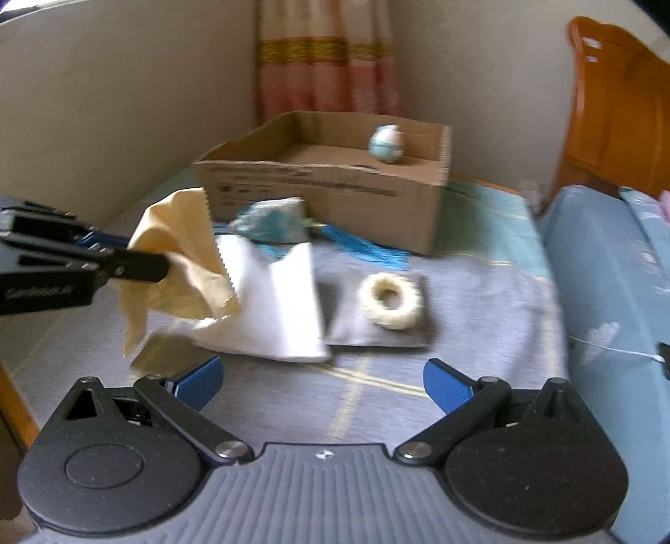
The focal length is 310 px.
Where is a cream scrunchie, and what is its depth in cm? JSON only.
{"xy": [401, 318], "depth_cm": 20.1}
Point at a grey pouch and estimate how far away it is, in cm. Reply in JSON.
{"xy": [350, 327], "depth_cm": 21.4}
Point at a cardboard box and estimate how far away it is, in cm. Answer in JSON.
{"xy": [313, 155], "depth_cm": 45.0}
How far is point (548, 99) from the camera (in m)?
0.715
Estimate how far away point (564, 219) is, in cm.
71.6
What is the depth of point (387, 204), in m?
0.260
